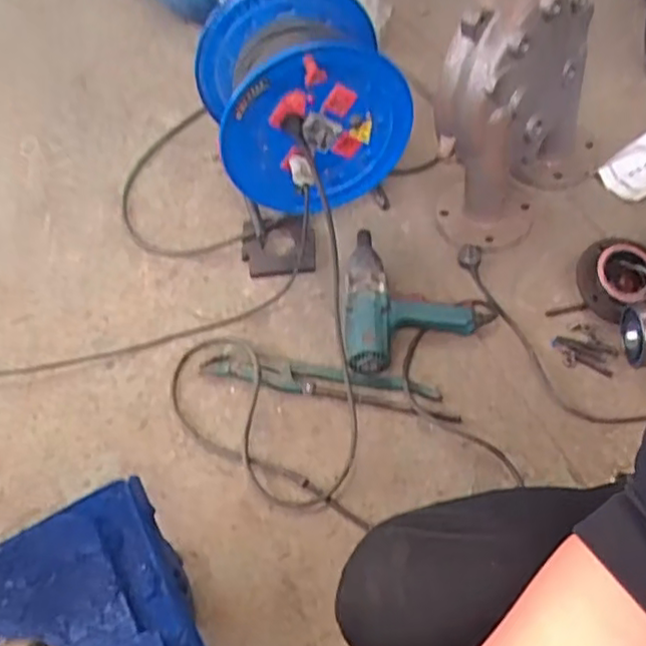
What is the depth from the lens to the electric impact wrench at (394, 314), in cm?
110.6
